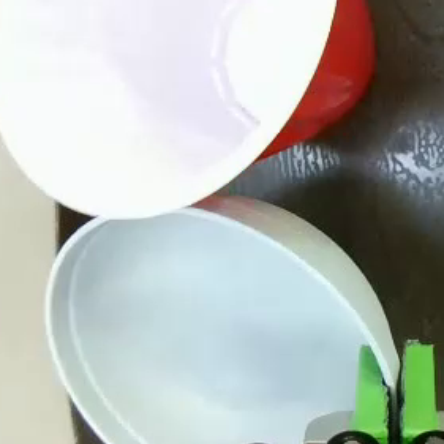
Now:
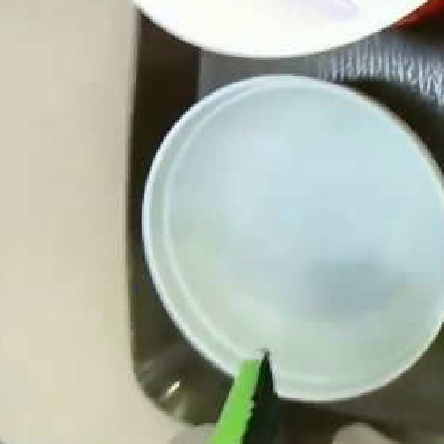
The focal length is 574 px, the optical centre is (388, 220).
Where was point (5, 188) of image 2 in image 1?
out of view
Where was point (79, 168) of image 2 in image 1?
[23, 276]
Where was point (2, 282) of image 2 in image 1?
out of view
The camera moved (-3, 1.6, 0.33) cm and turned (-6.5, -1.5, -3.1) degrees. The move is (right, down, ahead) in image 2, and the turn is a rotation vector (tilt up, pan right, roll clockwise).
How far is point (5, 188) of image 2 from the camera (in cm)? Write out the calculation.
Match in image 1: out of view, so can't triangulate
Estimated depth: about 28.3 cm
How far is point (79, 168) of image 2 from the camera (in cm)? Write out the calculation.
Match in image 1: (23, 276)
Lens distortion: too large to triangulate
Estimated depth: about 26.6 cm
